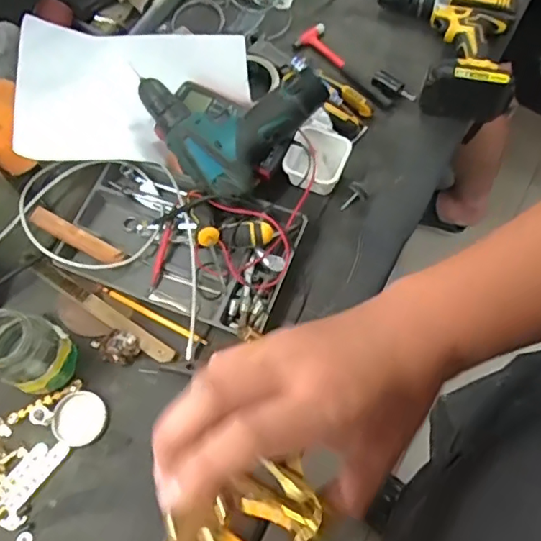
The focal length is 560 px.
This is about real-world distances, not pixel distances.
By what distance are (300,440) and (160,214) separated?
0.52 m

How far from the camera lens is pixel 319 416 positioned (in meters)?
0.27

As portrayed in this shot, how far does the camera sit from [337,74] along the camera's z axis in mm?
823

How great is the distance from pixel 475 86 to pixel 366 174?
0.577ft

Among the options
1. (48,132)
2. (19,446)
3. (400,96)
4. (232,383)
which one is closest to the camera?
(232,383)

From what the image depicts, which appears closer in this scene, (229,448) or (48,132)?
(229,448)

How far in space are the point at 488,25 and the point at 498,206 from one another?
2.406ft

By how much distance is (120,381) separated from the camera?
25.41 inches

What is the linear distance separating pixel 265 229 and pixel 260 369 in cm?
39.3

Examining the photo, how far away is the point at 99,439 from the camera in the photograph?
24.58 inches

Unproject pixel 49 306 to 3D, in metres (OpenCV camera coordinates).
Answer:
(-0.270, 0.044, 0.687)

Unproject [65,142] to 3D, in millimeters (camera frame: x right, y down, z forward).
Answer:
(-255, -159, 696)

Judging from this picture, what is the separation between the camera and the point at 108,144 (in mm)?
711

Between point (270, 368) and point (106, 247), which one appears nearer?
point (270, 368)

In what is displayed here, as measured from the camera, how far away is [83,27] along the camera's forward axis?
802 millimetres

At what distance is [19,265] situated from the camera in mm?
701

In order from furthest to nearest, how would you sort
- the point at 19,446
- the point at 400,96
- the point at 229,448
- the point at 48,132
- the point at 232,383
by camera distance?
the point at 400,96 > the point at 48,132 > the point at 19,446 > the point at 232,383 > the point at 229,448

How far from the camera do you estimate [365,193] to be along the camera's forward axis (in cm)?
72.1

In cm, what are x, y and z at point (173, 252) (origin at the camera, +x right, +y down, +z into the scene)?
(-12.3, -2.3, 70.9)

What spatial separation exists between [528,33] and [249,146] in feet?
2.20

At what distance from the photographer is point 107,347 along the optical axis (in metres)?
0.65

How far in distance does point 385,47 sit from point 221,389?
74.4 centimetres

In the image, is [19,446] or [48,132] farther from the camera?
[48,132]
